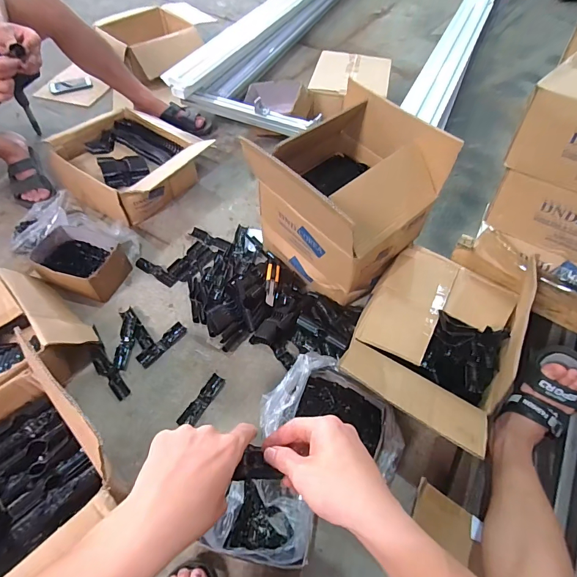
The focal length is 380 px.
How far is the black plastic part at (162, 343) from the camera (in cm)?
91.0
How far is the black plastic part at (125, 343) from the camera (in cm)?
90.9
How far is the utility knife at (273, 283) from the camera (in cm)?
97.9
